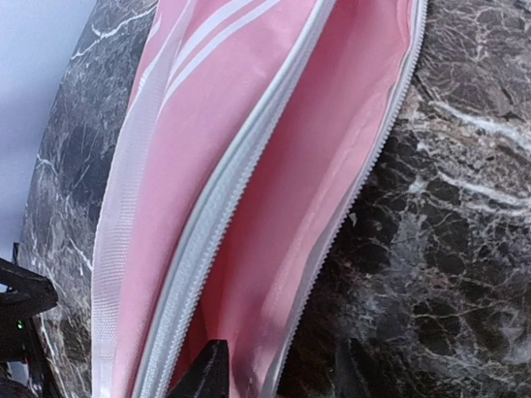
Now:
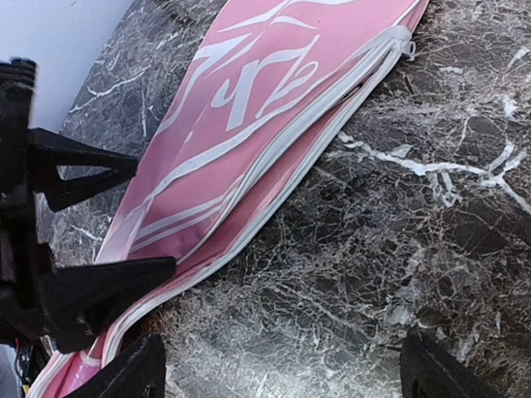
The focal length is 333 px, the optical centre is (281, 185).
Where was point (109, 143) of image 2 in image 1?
[110, 117]
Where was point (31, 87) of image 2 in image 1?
moved
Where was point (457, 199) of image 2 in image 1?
out of view
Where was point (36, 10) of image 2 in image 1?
out of view
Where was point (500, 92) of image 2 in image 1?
out of view
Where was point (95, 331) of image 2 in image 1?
moved
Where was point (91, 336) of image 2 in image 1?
moved
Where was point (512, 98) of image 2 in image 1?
out of view
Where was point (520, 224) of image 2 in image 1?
out of view
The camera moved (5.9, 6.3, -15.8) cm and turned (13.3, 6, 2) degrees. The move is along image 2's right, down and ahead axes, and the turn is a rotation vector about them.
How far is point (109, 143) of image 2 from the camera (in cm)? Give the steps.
In image 1: (110, 117)
Lens distortion: too large to triangulate
Estimated depth ≈ 40.1 cm
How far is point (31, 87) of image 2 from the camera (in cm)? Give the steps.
In image 1: it moved, so can't triangulate
Estimated depth ≈ 9.5 cm
